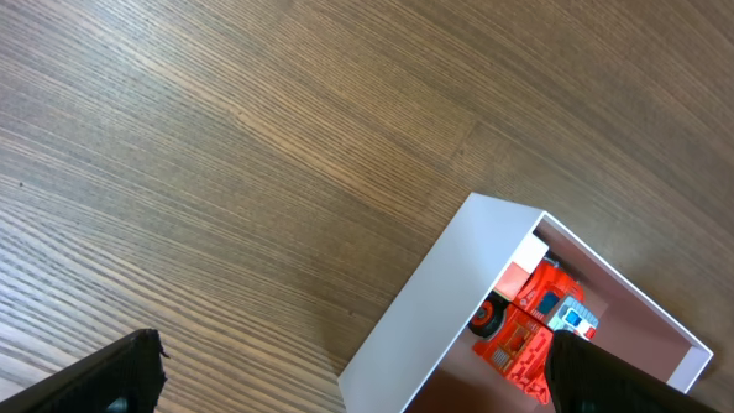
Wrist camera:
quick check: the red toy vehicle left or right of the tool tip

right

Forward distance along the gripper's pointing direction, fingertips to the red toy vehicle? Report lengths in centimetres. Just the number.

16.2

